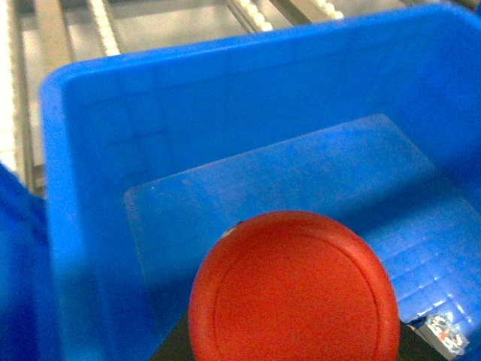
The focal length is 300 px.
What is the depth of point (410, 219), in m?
0.364
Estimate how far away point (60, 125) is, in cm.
18.6
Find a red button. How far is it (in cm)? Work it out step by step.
Pixel: (293, 289)
Edge pixels: (192, 285), (391, 285)
Size in pixels = 391 - 192 = 199 px
True size ~ 4.3 cm
Depth = focal length * true size / size in pixels = 300 * 4.3 / 199 = 6.5 cm
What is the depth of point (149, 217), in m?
0.324
